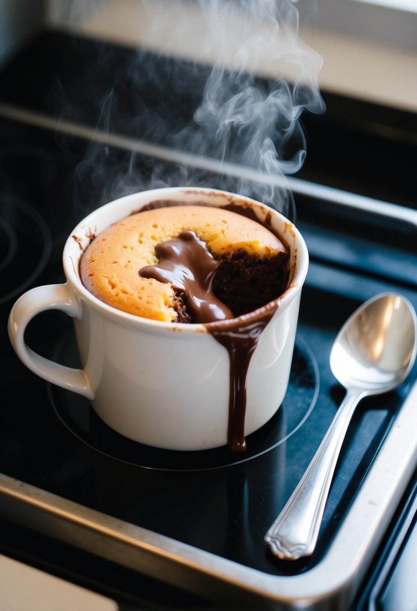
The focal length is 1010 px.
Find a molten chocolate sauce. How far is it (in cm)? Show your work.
Position in the image: (214, 315)
Edge pixels: (179, 236), (245, 449)
Span in the image = sqrt((245 - 179)^2 + (449 - 236)^2) = 223 px
Physical span: about 8.5 cm
Depth = focal length * physical span / span in the image = 1010 * 8.5 / 223 = 38.5 cm
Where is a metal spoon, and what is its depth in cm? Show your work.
Position in the image: (362, 376)
Edge pixels: (281, 557), (399, 295)
Span in the image = sqrt((399 - 281)^2 + (557 - 295)^2) = 287 px
Physical span: about 12.1 cm
Depth = focal length * physical span / span in the image = 1010 * 12.1 / 287 = 42.6 cm
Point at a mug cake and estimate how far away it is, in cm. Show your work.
Position in the image: (186, 265)
Edge pixels: (81, 265), (286, 265)
Span in the image = 286 - 81 = 205 px
Physical span: about 8.3 cm
Depth = focal length * physical span / span in the image = 1010 * 8.3 / 205 = 40.9 cm
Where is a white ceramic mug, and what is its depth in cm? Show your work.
Position in the image: (162, 353)
Edge pixels: (8, 322), (289, 364)
Span in the image = sqrt((289 - 8)^2 + (364 - 322)^2) = 284 px
Physical span: about 10.7 cm
Depth = focal length * physical span / span in the image = 1010 * 10.7 / 284 = 38.1 cm
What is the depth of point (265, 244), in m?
0.41
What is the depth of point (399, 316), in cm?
44.2
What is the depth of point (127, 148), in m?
0.53
